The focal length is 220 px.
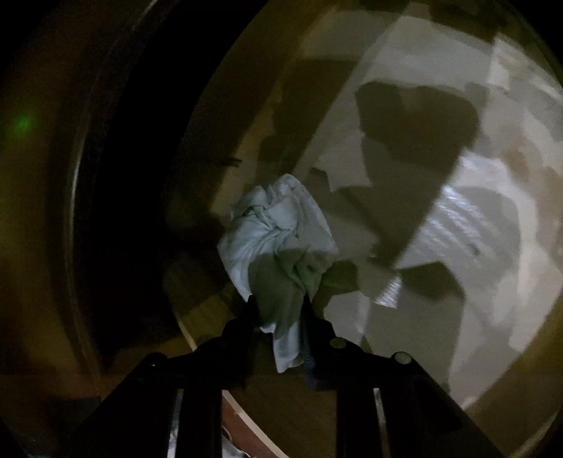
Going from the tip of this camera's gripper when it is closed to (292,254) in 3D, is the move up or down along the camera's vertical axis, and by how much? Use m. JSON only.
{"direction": "up", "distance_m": 0.027}

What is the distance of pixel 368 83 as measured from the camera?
0.414 feet

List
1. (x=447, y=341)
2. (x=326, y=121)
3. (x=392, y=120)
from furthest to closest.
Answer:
(x=326, y=121)
(x=392, y=120)
(x=447, y=341)

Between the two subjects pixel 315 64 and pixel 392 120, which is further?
pixel 315 64

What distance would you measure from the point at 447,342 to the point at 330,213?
0.404 ft

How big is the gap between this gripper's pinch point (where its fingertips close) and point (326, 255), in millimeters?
43

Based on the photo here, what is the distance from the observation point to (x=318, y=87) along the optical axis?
0.153 meters

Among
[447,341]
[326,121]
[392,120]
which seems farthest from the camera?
[326,121]

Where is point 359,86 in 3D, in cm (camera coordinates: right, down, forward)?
(6.5, -12.5, 13.1)

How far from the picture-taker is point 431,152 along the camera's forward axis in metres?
0.105

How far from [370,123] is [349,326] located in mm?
147

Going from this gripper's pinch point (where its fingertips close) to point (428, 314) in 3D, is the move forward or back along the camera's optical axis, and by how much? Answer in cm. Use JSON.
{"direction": "back", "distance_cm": 2.4}

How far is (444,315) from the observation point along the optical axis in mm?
100

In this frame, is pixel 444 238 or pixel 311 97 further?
pixel 311 97

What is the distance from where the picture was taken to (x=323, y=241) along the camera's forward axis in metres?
0.140

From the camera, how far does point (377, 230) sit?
131 millimetres

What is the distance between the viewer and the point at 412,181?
4.52 inches

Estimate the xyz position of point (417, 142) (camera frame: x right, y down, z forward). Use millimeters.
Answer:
(92, -66, 110)

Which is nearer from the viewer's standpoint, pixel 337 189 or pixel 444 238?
pixel 444 238

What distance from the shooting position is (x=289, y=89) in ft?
0.561

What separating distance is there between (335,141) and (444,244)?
10.6 cm

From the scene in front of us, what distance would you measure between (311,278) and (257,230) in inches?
1.84

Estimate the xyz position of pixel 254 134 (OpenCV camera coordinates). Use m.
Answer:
(-0.023, -0.107, 0.197)

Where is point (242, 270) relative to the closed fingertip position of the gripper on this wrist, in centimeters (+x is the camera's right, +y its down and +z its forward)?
(-2.2, -1.7, 0.8)

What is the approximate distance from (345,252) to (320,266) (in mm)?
21

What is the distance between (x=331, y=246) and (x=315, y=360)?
82 millimetres

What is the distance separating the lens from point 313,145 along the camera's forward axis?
0.522 feet
